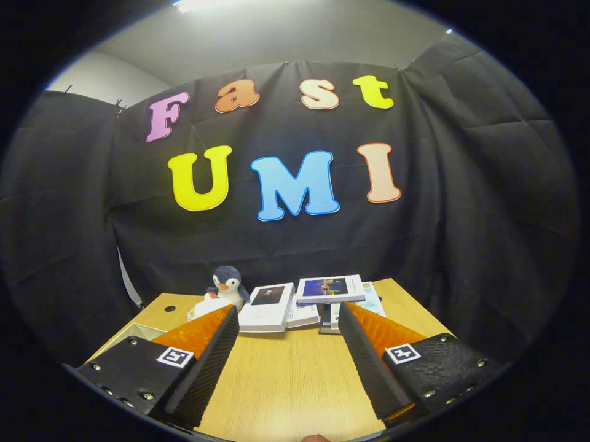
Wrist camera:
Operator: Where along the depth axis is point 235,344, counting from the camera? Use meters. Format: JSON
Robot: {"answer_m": 0.492}
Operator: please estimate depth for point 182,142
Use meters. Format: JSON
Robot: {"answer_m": 0.815}
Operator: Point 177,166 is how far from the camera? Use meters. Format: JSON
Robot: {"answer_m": 0.827}
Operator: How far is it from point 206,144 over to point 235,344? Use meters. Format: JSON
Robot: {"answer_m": 0.946}
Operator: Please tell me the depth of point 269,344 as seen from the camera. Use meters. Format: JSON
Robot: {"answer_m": 0.489}
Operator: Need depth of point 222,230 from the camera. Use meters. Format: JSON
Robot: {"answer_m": 0.877}
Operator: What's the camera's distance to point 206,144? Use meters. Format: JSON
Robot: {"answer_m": 0.821}
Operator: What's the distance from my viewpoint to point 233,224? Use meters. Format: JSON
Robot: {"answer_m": 0.875}
